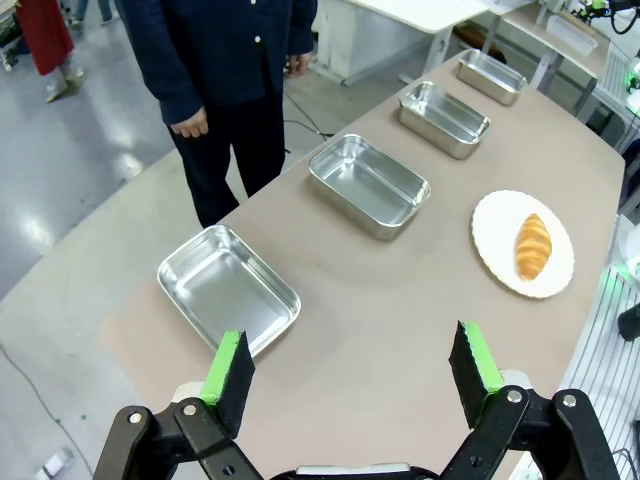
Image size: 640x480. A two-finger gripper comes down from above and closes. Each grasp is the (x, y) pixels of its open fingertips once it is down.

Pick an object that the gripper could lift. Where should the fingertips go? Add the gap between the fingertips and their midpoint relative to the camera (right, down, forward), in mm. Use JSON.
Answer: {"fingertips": [[334, 219], [343, 191]], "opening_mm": 59, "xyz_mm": [31, -64, 573]}

